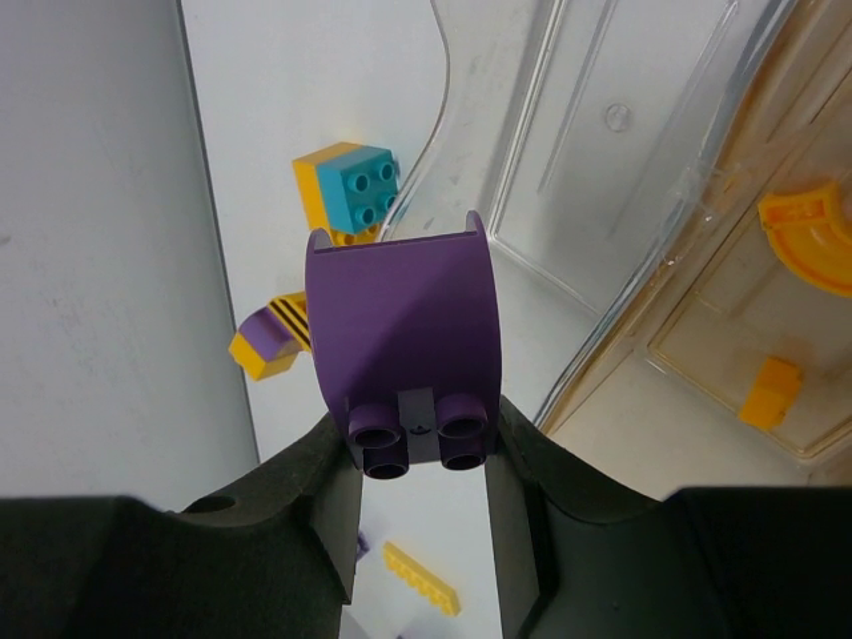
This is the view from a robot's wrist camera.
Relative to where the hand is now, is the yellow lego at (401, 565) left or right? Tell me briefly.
The answer is left.
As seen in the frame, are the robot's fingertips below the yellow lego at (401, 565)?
No.
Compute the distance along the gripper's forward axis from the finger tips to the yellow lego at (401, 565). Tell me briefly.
The yellow lego at (401, 565) is 0.085 metres ahead.
